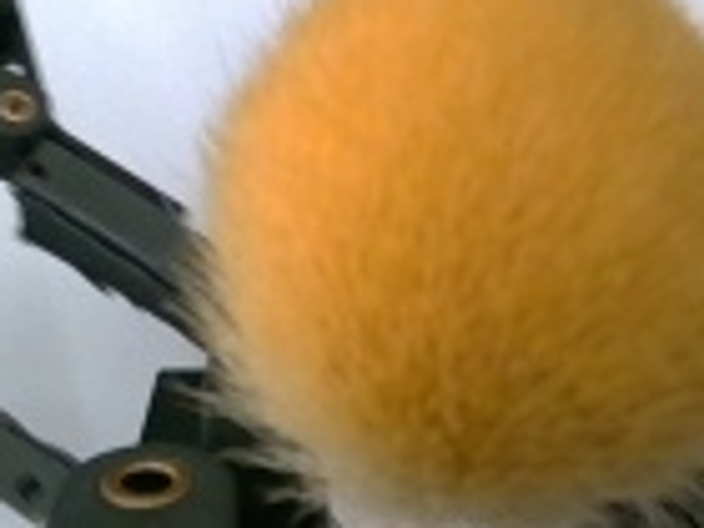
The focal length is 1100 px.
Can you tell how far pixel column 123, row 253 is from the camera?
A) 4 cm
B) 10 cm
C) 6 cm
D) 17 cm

D

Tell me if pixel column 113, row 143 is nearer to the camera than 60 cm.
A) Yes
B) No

A

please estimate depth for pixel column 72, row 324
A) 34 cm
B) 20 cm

A

